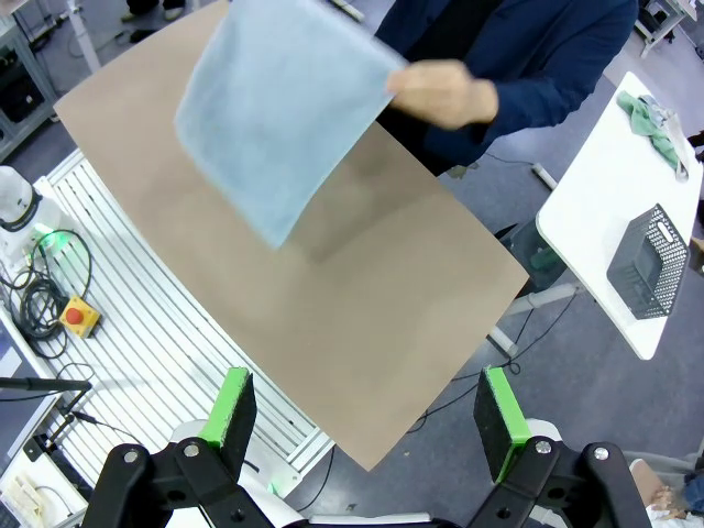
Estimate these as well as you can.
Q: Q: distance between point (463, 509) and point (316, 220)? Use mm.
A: 1555 millimetres
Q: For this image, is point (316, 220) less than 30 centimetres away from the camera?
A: no
